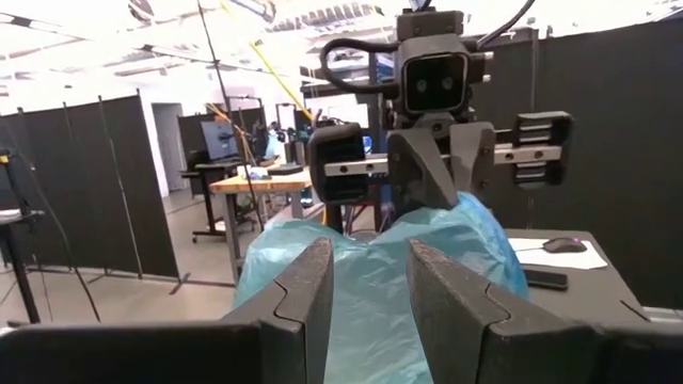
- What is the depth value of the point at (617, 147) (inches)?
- ~78.2 inches
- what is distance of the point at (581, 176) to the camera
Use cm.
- ~206.5 centimetres
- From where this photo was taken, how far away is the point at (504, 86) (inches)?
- ~79.8 inches
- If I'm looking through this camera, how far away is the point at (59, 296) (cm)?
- ~322.2 centimetres
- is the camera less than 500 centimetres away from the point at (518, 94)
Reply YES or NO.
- YES
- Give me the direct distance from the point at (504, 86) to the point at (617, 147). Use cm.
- ~74.0 centimetres
